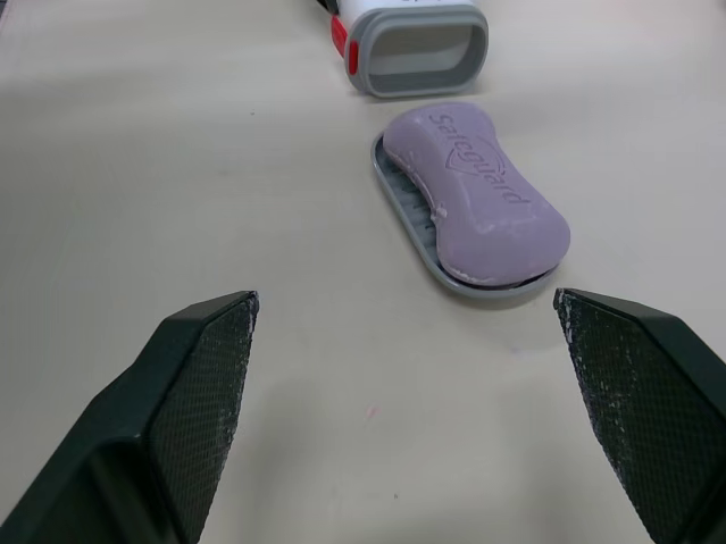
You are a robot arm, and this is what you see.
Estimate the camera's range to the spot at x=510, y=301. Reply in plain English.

Roughly 6.3in from the viewpoint.

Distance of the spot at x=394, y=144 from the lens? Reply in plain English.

Somewhere near 7.8in.

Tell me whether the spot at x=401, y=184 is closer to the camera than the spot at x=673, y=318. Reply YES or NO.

NO

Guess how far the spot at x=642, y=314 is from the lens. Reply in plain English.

Roughly 3.0in.

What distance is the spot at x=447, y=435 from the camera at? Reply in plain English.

Around 4.9in.

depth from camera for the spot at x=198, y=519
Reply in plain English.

The depth is 2.7in.

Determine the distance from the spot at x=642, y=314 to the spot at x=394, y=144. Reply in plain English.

About 5.6in, straight-line.

